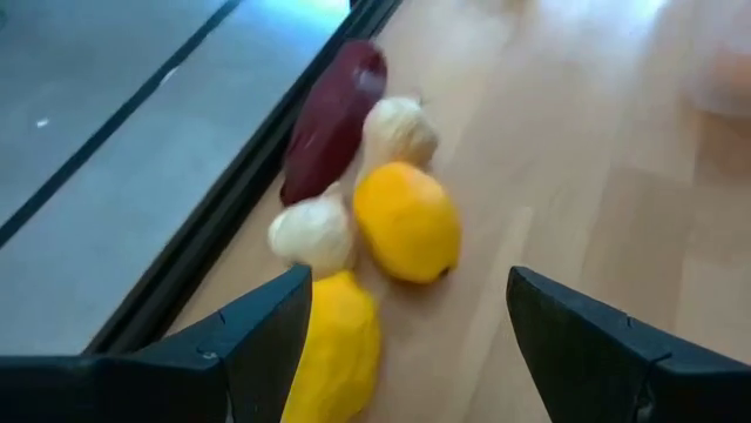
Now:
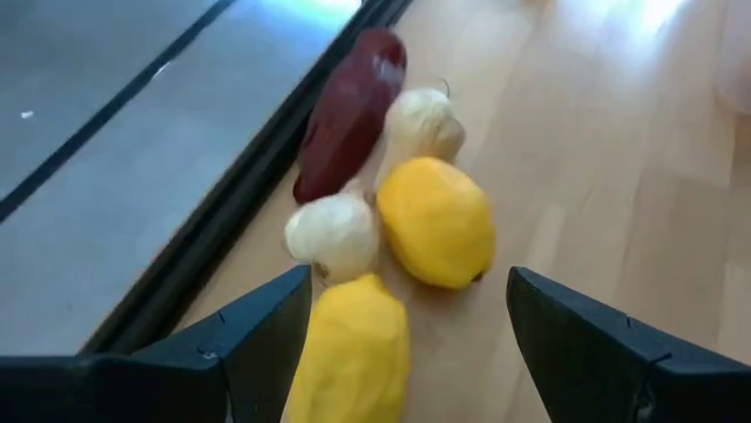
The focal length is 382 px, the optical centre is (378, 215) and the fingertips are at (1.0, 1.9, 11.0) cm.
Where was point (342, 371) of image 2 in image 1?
[314, 359]
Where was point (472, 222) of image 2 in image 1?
[437, 223]
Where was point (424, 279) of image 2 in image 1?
[396, 274]
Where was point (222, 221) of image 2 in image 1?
[216, 222]
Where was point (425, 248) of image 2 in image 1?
[395, 247]
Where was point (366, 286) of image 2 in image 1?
[340, 281]
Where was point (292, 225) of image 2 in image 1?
[275, 226]
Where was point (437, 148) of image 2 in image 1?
[409, 153]
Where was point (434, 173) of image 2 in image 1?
[402, 177]
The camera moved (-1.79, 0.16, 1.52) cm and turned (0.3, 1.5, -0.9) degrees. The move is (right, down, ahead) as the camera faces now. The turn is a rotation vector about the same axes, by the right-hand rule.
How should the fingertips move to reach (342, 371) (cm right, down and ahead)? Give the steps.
In image 1: (314, 359)
Lens distortion: small
With the camera's turn undone = (314, 359) rotated by (-0.3, -1.5, 0.9) degrees = (301, 361)
Disparity in x = 301 - 342 = -41 px
Pixels from centre = 301 - 378 = -77 px
Depth = (focal length * move right - pixels from centre * move ahead) / disparity = (382 * (-1.79) - (-77) * 1.52) / (-41) = (-683.78 - (-117.04)) / (-41) = -566.74 / (-41) = 13.8 cm
Right of the camera = (x - centre x) * depth / focal length = (342 - 378) * 13.8 / 382 = -1.3 cm
Down from the camera = (y - centre y) * depth / focal length = (371 - 215) * 13.8 / 382 = 5.6 cm
Offset = (right, down, depth) - fingertips = (-1.3, 5.6, 13.8) - (1.0, 1.9, 11.0) = (-2.3, 3.7, 2.8) cm
Between the fingers? no
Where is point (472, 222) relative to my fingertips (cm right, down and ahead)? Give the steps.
In image 1: (437, 223)
Lens distortion: small
With the camera's turn undone = (437, 223) rotated by (-0.3, -1.5, 0.9) degrees = (427, 226)
Disparity in x = 427 - 472 = -45 px
Pixels from centre = 427 - 378 = 49 px
Depth = (focal length * move right - pixels from centre * move ahead) / disparity = (382 * (-1.79) - 49 * 1.52) / (-45) = (-683.78 - 74.48) / (-45) = -758.26 / (-45) = 16.9 cm
Right of the camera = (x - centre x) * depth / focal length = (472 - 378) * 16.9 / 382 = 4.2 cm
Down from the camera = (y - centre y) * depth / focal length = (222 - 215) * 16.9 / 382 = 0.3 cm
Offset = (right, down, depth) - fingertips = (4.2, 0.3, 16.9) - (1.0, 1.9, 11.0) = (3.2, -1.6, 5.9) cm
Between the fingers? no
